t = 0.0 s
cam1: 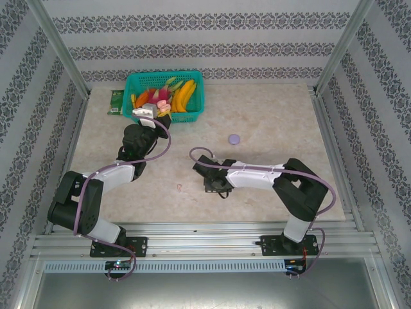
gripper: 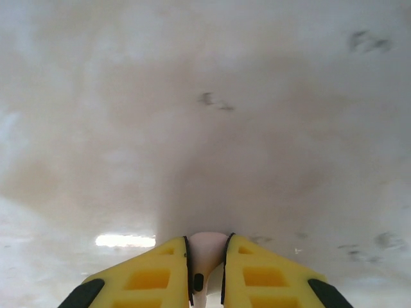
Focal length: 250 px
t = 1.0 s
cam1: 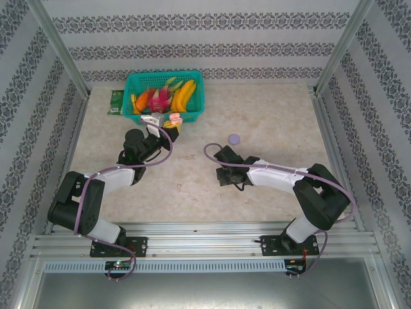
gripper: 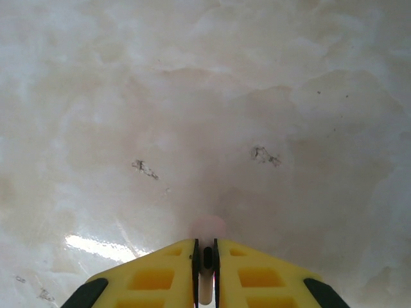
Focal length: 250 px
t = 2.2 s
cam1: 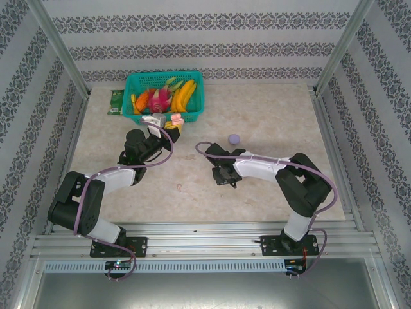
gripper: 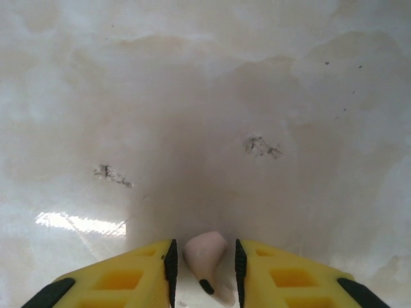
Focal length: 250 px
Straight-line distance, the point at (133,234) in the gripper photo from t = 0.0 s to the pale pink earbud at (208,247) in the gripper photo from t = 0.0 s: 3.0cm.
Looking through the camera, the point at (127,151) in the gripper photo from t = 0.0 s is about 9.3cm away.
